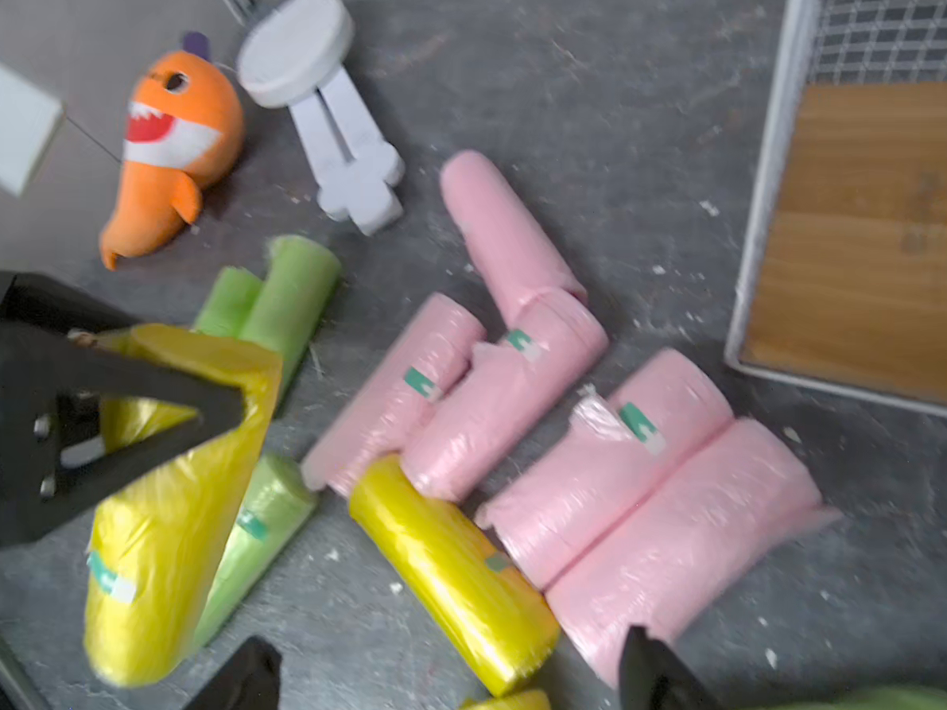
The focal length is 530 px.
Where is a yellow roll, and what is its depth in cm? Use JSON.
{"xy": [484, 604], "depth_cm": 26.7}
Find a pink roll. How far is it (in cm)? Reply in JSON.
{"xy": [532, 366], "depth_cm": 30.7}
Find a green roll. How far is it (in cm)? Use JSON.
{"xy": [277, 502], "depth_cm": 34.2}
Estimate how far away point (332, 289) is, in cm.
43.7
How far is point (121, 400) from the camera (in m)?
0.182
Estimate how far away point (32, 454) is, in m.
0.154
